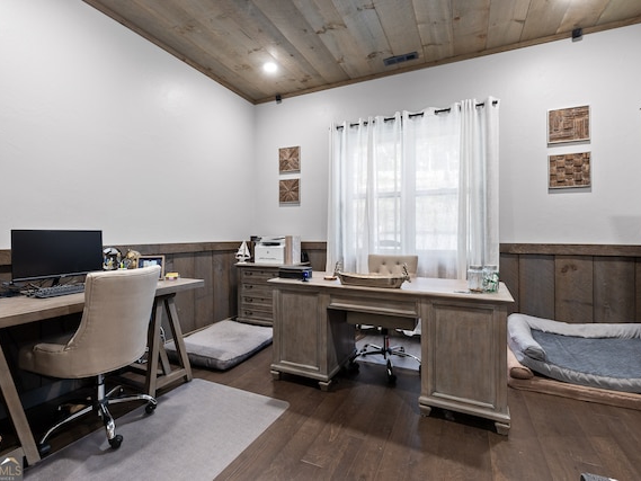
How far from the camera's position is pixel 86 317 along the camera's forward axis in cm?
163

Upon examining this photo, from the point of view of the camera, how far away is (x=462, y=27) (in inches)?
120

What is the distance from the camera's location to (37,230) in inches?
80.8

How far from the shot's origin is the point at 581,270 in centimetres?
314

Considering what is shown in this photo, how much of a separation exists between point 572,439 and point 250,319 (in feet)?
10.2

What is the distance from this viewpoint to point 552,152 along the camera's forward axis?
10.6 feet

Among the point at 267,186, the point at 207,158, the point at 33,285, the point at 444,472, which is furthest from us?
the point at 267,186

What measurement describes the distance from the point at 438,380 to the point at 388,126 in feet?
9.18

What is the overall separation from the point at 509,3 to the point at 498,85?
2.75 feet

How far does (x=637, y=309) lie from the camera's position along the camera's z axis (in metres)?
2.99

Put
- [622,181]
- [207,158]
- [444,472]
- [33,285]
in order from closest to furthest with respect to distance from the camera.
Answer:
[444,472]
[33,285]
[622,181]
[207,158]

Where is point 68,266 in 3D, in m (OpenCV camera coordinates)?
(-1.78, 0.18, 2.22)

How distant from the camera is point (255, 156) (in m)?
4.62

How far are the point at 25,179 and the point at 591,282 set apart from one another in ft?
15.6

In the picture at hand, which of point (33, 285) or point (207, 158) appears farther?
point (207, 158)

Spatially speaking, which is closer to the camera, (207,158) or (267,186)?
(207,158)

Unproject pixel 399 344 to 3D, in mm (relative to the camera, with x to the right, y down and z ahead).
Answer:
(833, 1102, 3450)

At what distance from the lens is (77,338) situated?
1652mm

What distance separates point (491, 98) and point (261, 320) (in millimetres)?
3476

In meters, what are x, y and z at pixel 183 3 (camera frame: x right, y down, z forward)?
(-1.14, -1.95, 2.63)

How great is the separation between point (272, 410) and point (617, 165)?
3.67m

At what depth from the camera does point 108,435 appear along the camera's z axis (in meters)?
1.73
